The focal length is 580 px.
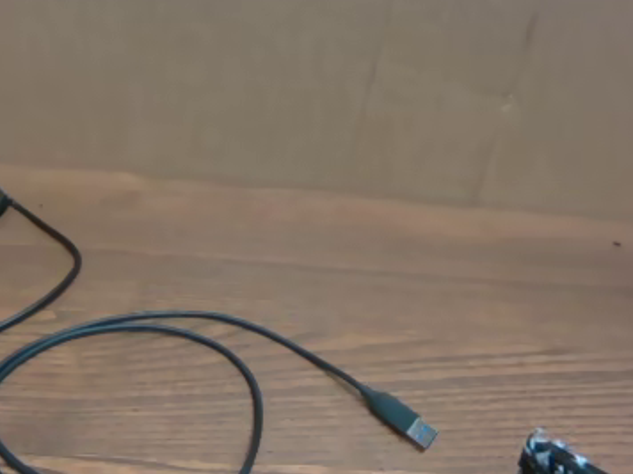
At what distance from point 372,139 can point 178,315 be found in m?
0.320

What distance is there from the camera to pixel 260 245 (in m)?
0.506

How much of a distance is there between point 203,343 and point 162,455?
0.317 ft

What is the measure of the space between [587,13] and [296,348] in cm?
45.5

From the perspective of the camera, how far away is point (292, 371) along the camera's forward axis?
14.47 inches

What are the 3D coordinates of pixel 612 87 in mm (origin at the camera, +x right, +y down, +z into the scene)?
(302, -153, 642)

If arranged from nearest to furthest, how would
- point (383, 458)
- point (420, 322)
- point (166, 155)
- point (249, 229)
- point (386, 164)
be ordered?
point (383, 458) < point (420, 322) < point (249, 229) < point (166, 155) < point (386, 164)

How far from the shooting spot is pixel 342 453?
1.037 feet

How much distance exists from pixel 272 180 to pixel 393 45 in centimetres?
18.1

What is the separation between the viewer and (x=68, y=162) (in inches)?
23.15

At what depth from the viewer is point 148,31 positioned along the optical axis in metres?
0.545

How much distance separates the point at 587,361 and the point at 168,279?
1.030 feet

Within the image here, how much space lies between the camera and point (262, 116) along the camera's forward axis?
0.599 metres

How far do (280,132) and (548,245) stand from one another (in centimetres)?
29.3

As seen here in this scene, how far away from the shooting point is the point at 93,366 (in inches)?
13.29

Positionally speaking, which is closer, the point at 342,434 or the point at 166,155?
the point at 342,434

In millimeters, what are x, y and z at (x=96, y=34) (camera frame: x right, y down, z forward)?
(-211, -195, 539)

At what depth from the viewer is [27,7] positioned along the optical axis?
51.8cm

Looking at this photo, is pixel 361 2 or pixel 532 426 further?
pixel 361 2

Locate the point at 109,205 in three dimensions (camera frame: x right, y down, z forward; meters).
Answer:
(-0.195, -0.030, 0.526)

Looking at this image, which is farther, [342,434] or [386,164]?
[386,164]

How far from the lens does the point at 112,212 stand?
51.6 cm

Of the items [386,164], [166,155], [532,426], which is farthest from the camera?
[386,164]
